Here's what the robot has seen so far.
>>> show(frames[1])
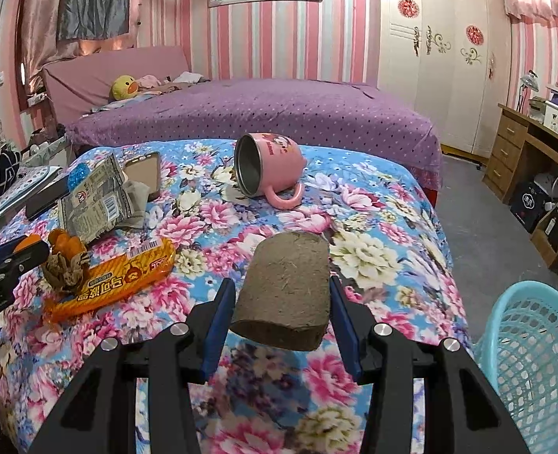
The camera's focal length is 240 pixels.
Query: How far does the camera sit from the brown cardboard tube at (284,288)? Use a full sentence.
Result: The brown cardboard tube at (284,288) has a depth from the camera of 11.6 centimeters.
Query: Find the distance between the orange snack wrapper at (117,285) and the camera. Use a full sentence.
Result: Looking through the camera, the orange snack wrapper at (117,285) is about 18.3 centimeters away.
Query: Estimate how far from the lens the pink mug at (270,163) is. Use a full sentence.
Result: The pink mug at (270,163) is at a depth of 26.3 centimeters.
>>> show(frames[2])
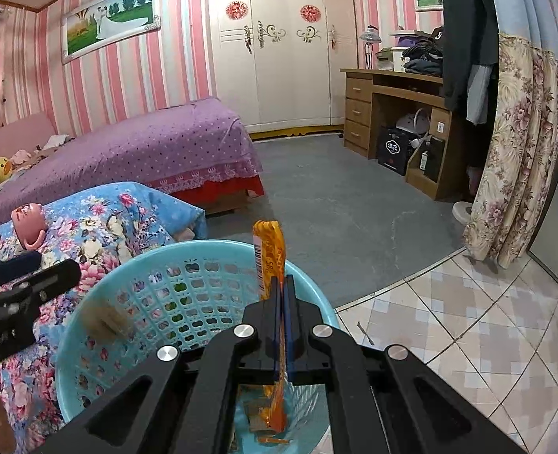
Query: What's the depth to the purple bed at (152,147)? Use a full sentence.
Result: The depth of the purple bed at (152,147) is 88.5 centimeters.
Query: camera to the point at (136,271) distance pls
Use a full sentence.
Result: The point at (136,271) appears at a camera distance of 23.4 centimeters.
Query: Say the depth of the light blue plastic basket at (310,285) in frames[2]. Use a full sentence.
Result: Relative to the camera, the light blue plastic basket at (310,285) in frames[2] sits at a depth of 19.8 centimeters.
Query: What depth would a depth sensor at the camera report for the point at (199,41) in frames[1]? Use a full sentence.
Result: Measured from the camera, the point at (199,41) in frames[1] is 225.5 centimeters away.
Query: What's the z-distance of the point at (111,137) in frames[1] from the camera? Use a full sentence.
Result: The point at (111,137) in frames[1] is at a depth of 103.5 centimeters.
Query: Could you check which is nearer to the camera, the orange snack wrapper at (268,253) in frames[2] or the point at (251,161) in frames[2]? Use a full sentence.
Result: Between the orange snack wrapper at (268,253) in frames[2] and the point at (251,161) in frames[2], the one that comes first in depth is the orange snack wrapper at (268,253) in frames[2].
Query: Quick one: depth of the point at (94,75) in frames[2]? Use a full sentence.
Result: The range from the camera to the point at (94,75) in frames[2] is 182.0 centimeters.
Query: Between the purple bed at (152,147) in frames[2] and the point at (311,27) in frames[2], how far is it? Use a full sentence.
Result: In the real scene, the point at (311,27) in frames[2] and the purple bed at (152,147) in frames[2] are separated by 216.8 centimeters, point to point.
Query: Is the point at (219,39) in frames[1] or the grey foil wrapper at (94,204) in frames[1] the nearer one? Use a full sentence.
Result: Of the point at (219,39) in frames[1] and the grey foil wrapper at (94,204) in frames[1], the shallower in depth is the grey foil wrapper at (94,204) in frames[1].
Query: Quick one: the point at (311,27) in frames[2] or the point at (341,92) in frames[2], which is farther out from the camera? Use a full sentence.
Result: Of the point at (341,92) in frames[2] and the point at (311,27) in frames[2], the more distant from the viewpoint is the point at (341,92) in frames[2].
